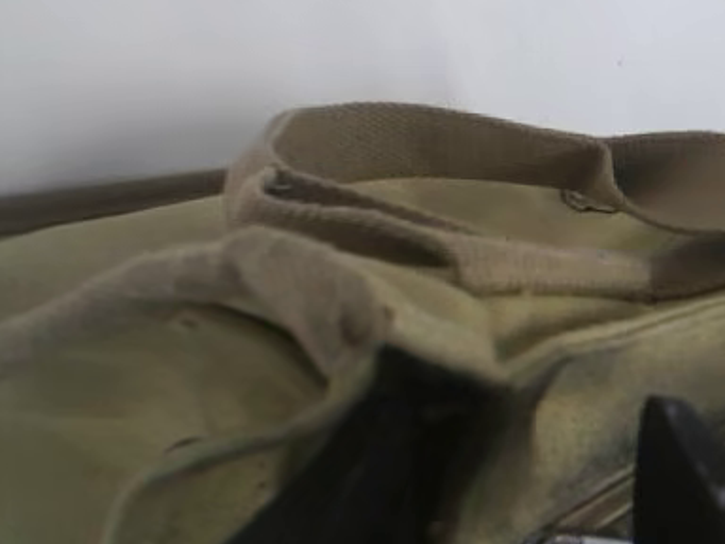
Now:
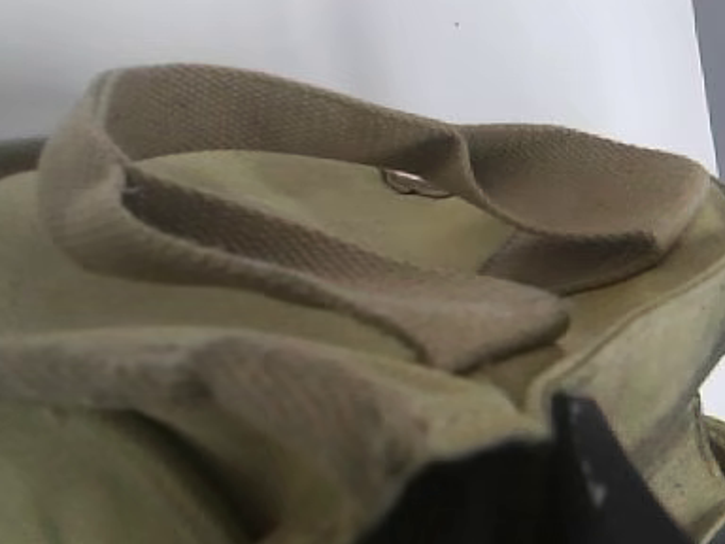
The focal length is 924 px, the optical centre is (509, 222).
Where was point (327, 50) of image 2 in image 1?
[506, 77]
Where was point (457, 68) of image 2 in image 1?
[622, 97]
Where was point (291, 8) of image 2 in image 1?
[476, 39]
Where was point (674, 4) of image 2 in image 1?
out of view
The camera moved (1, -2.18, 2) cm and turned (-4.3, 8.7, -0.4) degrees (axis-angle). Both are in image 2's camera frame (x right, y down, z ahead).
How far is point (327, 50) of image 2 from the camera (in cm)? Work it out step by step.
Match in image 1: (506, 77)
Lens distortion: small
Without the rotation = (506, 77) rotated by (4.3, -8.7, 0.4) degrees = (365, 2)
Shift in y = 2 - 50 = -48 px
Pixels from centre = 2 - 222 = -220 px
Depth = (focal length · move down - pixels from centre · move ahead) / shift = (924 · (-2.18) - (-220) · 2) / (-48) = (-2014.32 - (-440)) / (-48) = -1574.32 / (-48) = 32.8 cm
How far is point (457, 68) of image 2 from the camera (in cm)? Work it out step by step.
Match in image 1: (622, 97)
Lens distortion: small
Without the rotation = (622, 97) rotated by (4.3, -8.7, 0.4) degrees = (483, 27)
Shift in y = 27 - 68 = -41 px
Pixels from centre = 27 - 222 = -195 px
Depth = (focal length · move down - pixels from centre · move ahead) / shift = (924 · (-2.18) - (-195) · 2) / (-41) = (-2014.32 - (-390)) / (-41) = -1624.32 / (-41) = 39.6 cm
